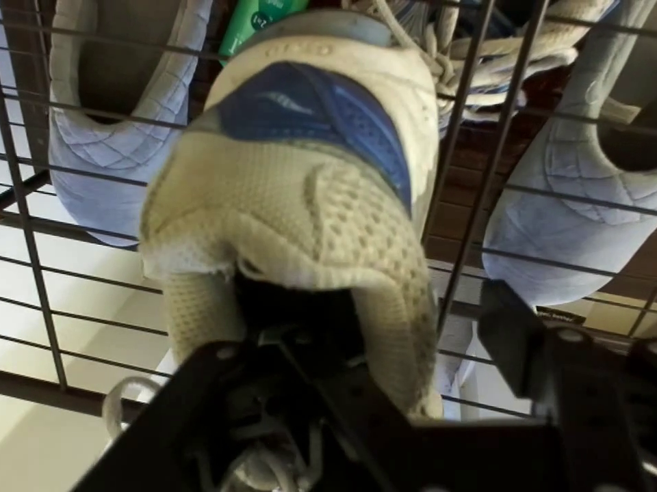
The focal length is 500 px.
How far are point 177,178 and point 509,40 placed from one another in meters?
0.190

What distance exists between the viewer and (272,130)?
110 mm

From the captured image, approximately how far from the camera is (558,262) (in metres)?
0.324

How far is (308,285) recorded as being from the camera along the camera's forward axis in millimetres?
102

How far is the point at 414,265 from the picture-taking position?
0.125 m

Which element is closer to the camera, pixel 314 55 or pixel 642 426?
pixel 642 426

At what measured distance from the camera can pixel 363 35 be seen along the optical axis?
153 mm

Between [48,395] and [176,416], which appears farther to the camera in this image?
[48,395]

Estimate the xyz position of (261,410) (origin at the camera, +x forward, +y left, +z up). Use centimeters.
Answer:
(11.6, 1.6, -3.8)

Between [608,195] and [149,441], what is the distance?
270mm

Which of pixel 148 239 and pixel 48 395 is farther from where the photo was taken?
pixel 48 395

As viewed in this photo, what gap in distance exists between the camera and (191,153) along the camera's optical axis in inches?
4.30

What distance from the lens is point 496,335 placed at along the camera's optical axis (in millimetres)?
153

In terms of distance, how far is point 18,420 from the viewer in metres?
1.015

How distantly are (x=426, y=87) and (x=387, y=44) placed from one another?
0.73 inches

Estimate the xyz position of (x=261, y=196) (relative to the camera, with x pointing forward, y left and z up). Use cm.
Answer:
(10.0, 1.3, 1.0)

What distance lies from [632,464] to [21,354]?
3.993 feet
